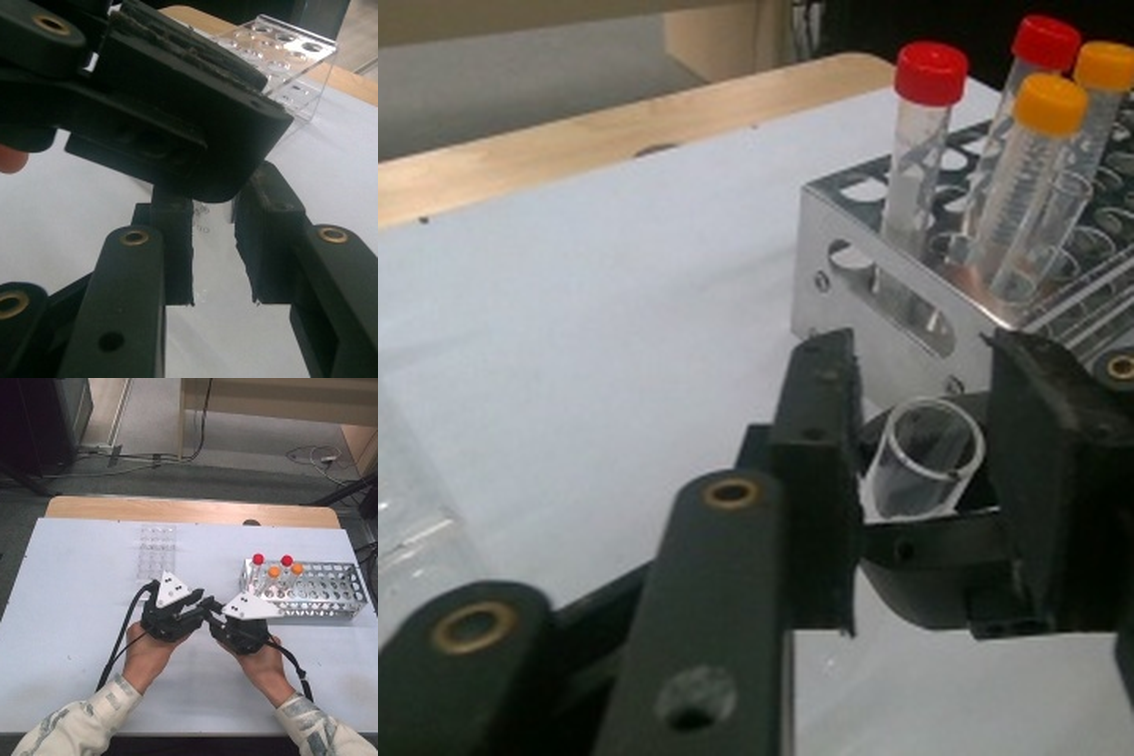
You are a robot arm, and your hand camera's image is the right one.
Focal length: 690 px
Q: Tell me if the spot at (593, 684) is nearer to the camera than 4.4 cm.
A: nope
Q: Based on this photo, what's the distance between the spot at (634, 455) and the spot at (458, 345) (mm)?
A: 95 mm
